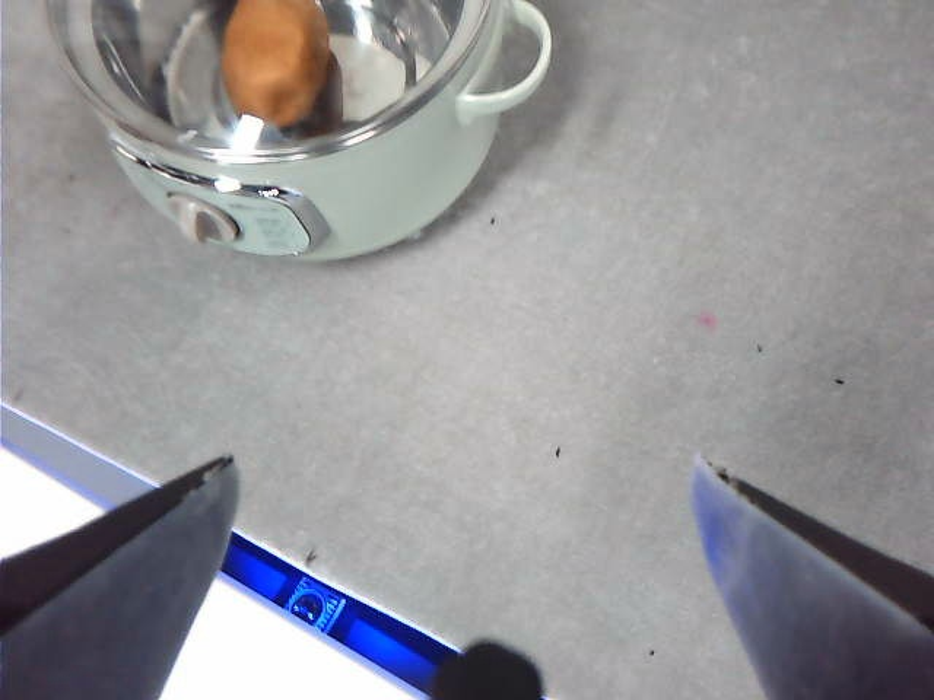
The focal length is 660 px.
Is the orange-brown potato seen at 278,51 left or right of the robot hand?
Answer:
Confirmed: left.
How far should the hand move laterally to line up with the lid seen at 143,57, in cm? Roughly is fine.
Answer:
Around 20 cm to the left.
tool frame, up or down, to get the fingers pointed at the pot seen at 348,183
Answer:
The gripper should go up.
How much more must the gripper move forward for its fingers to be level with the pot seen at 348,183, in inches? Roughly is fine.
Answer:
Still 10 in.
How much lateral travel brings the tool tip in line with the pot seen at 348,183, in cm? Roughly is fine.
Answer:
7 cm to the left, roughly.
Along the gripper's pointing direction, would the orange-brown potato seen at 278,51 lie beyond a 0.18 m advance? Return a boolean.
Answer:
True
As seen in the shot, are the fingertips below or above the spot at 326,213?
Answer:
In the shot, the fingertips are below the spot at 326,213.
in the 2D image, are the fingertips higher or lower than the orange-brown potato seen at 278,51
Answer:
In the 2D image, the fingertips appear lower than the orange-brown potato seen at 278,51.
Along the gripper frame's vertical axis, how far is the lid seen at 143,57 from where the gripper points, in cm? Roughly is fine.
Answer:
Move the gripper 9 cm up.
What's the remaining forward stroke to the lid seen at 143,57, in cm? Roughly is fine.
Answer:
32 cm forward.
